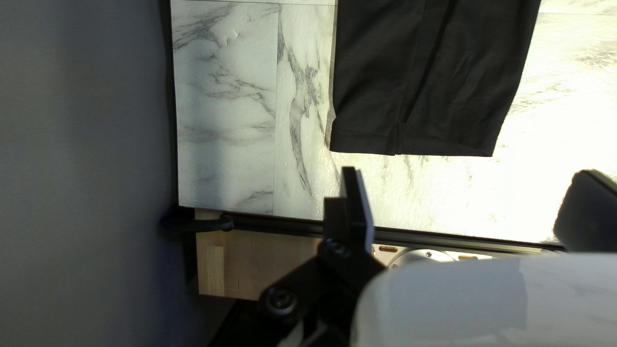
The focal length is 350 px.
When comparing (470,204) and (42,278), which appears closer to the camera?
(42,278)

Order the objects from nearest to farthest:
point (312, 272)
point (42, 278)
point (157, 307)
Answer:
point (312, 272)
point (42, 278)
point (157, 307)

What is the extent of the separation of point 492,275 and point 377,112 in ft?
1.43

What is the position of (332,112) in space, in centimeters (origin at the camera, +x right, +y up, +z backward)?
(3.4, 8.8, -51.4)

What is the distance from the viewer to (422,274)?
0.07 metres

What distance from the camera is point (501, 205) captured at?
0.51 metres

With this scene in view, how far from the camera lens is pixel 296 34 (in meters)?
0.50

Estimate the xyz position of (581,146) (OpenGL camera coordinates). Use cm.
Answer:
(36.6, 3.6, -47.5)

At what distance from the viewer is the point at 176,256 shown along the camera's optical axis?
61.0cm

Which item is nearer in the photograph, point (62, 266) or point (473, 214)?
point (62, 266)

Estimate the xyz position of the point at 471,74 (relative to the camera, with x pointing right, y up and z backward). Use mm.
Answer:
(214, 131, -468)

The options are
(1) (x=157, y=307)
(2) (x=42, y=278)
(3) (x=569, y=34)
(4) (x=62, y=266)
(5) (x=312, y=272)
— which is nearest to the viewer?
(5) (x=312, y=272)

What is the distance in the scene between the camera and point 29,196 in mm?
341

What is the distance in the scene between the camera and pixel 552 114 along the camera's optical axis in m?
0.47

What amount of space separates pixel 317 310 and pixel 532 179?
506mm

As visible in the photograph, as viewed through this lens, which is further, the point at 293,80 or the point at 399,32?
the point at 293,80

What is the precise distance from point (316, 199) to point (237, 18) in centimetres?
28.3

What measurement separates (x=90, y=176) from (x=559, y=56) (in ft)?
1.95

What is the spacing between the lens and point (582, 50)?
1.472ft

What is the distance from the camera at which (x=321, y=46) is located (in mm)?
495

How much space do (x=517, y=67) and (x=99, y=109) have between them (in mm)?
520

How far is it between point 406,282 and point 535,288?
0.081 feet

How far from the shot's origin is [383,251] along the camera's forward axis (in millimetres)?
556
